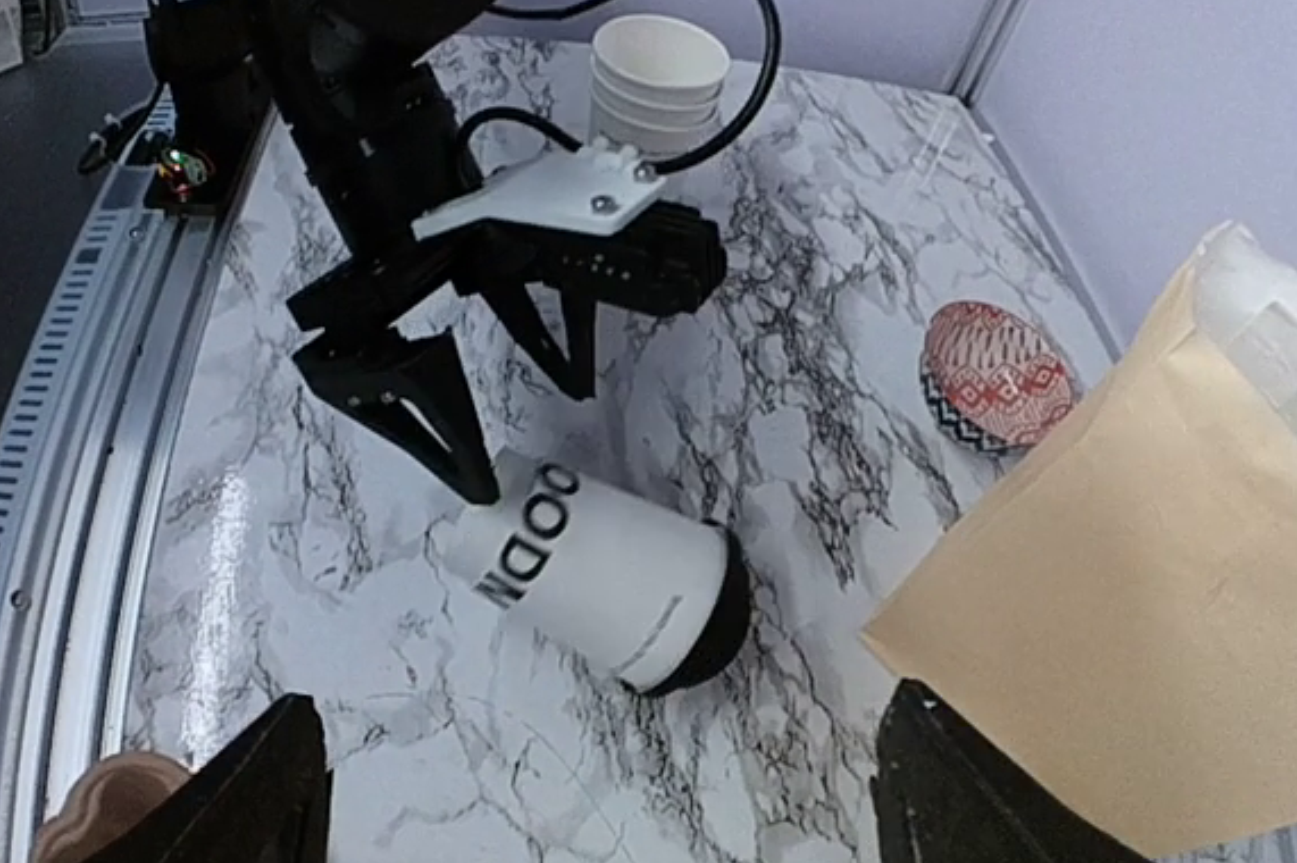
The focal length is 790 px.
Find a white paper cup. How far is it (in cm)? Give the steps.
Location: (657, 60)
Edges: (593, 42), (725, 75)
Span in pixels = sqrt((725 - 593)^2 + (75 - 42)^2) = 136 px
True span ≈ 8.6 cm
Depth = focal length * true span / span in pixels = 790 * 8.6 / 136 = 50.0 cm
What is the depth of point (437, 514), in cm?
40.8
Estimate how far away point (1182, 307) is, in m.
0.20
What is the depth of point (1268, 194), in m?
0.44
